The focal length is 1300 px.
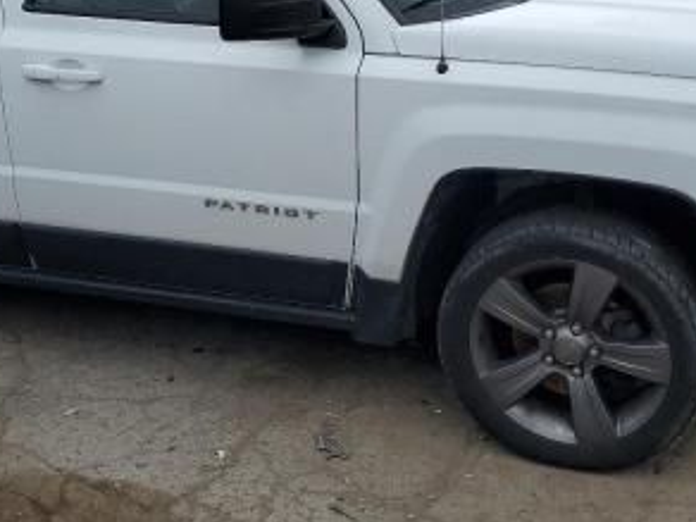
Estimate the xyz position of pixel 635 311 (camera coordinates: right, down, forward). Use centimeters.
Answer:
(80, 14, 373)

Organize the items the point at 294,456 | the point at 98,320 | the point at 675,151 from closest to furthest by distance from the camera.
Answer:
the point at 675,151, the point at 294,456, the point at 98,320

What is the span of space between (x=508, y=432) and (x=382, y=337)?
46 cm

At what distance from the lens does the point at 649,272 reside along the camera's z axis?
359cm

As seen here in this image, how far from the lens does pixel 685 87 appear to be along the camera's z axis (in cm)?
344

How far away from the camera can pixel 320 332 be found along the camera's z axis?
4839 mm

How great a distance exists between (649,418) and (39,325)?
2.41m

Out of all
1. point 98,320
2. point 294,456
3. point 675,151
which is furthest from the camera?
point 98,320

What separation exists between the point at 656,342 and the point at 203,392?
1566mm

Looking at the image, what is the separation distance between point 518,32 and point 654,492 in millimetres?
1344

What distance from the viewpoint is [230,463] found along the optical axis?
401 cm

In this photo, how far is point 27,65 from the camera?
412cm

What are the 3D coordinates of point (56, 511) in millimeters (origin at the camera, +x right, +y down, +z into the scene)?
(-845, 722, 3797)

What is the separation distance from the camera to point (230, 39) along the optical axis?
11.7 ft

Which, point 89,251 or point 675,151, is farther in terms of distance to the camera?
point 89,251

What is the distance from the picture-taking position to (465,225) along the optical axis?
3991 millimetres

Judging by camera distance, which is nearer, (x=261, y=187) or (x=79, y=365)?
(x=261, y=187)

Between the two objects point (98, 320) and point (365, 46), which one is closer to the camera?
point (365, 46)

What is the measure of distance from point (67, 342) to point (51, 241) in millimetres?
625

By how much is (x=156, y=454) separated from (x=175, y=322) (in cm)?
97

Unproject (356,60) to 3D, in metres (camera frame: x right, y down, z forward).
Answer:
(0.02, -0.58, 3.73)

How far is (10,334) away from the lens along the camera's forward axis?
4.96 metres

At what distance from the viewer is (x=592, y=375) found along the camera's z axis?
12.4 ft
